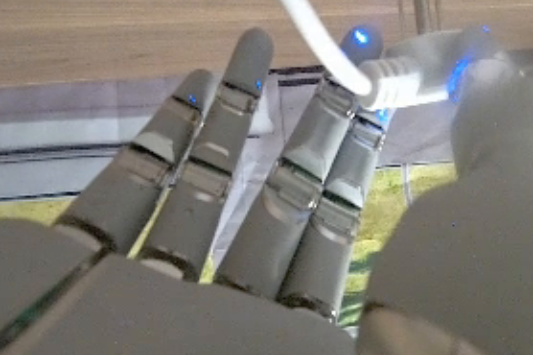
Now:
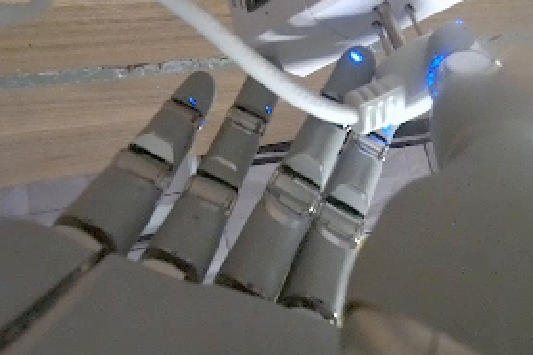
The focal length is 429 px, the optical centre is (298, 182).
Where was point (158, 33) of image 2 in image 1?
out of view
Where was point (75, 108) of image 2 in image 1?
[146, 3]
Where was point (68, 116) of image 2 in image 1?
[141, 10]
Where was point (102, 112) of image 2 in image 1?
[170, 9]
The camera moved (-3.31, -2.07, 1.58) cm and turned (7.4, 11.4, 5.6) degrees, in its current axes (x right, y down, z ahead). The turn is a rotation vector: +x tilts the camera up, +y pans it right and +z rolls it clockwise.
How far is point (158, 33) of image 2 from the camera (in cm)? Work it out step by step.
Same point in image 1: out of view, so can't triangulate
Depth by eye ~ 20.4 cm
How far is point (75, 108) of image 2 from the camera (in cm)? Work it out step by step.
Same point in image 1: (146, 3)
Lens distortion: small, but non-square pixels can throw off triangulation
Depth by eye ~ 25.5 cm
